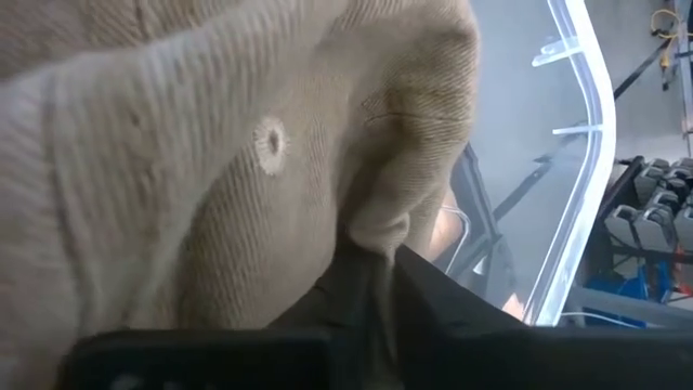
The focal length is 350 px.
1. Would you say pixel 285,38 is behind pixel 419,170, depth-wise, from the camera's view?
Nope.
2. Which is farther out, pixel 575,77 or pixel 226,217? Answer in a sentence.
I'd go with pixel 575,77.
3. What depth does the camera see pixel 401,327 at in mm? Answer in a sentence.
It's about 87mm away.
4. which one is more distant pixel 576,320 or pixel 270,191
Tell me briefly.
Pixel 576,320, I'd say.
